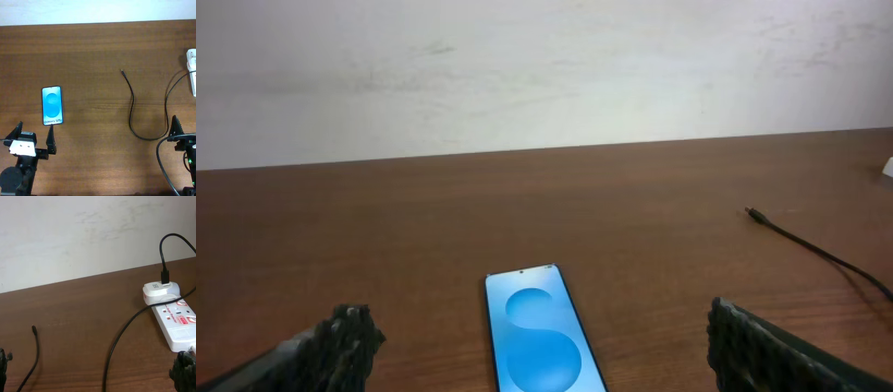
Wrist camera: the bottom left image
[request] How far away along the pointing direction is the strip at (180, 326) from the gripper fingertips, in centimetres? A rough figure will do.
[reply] approximately 18cm
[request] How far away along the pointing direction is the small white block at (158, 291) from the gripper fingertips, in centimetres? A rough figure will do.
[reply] approximately 25cm
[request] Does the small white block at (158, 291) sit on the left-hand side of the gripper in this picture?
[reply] no
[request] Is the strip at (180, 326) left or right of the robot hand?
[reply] right
